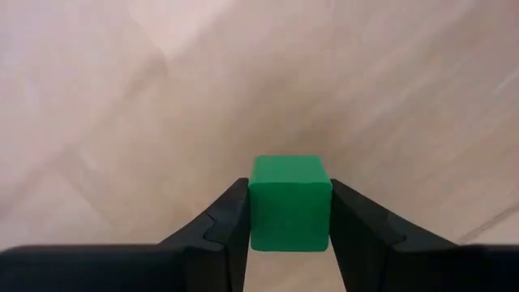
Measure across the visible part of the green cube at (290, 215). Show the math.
Actual span ≈ 4.0 cm
Edges: (290, 156), (290, 251)
Span in pixels = 251 − 156 = 95 px
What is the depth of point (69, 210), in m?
0.150
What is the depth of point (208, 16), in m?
0.130
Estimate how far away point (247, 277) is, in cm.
16.4
